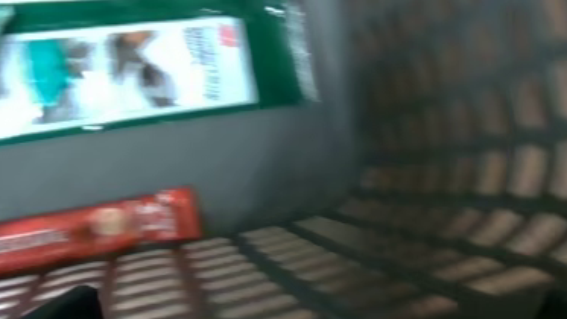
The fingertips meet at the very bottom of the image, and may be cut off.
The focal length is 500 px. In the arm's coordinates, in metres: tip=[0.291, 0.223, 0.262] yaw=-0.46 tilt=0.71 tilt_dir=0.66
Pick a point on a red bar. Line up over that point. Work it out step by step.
Red bar: at (53, 236)
Where the gripper would land: (184, 251)
Gap right in the image ≈ -0.074 m
Gap up in the image ≈ 0.008 m
Image right, in the arm's axes = (cos(yaw), sin(yaw)) = (cos(-0.46), sin(-0.46)) = (0.896, -0.444)
Image up, in the arm's axes = (-sin(yaw), cos(yaw)) = (0.444, 0.896)
Move = gap right * image right + gap up * image up = -0.074 * (0.896, -0.444) + 0.008 * (0.444, 0.896) = (-0.063, 0.040) m
New position = tip + move = (0.291, 0.223) + (-0.063, 0.040) = (0.228, 0.263) m
Length of the move = sqrt((-0.063)^2 + 0.040^2) = 0.075 m
Lined up before moving (within 0.02 m)? 0.075 >= 0.02, so no
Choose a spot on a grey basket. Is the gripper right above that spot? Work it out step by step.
Grey basket: at (479, 94)
Where the gripper would land: (184, 251)
Gap right in the image ≈ 0.145 m
Gap up in the image ≈ 0.090 m
Image right, in the arm's axes = (cos(yaw), sin(yaw)) = (cos(-0.46), sin(-0.46)) = (0.896, -0.444)
Image up, in the arm's axes = (-sin(yaw), cos(yaw)) = (0.444, 0.896)
Move = gap right * image right + gap up * image up = 0.145 * (0.896, -0.444) + 0.090 * (0.444, 0.896) = (0.170, 0.016) m
New position = tip + move = (0.291, 0.223) + (0.170, 0.016) = (0.461, 0.239) m
Length of the move = sqrt(0.170^2 + 0.016^2) = 0.171 m
Lined up (within 0.02 m)? 0.171 >= 0.02, so no
